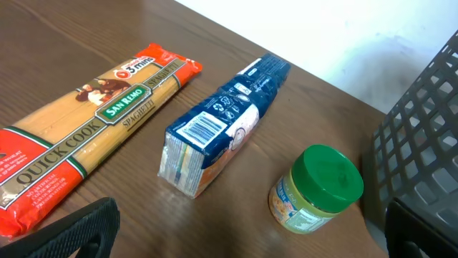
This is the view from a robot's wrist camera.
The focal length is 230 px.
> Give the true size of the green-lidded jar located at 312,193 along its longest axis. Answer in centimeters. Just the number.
9.9
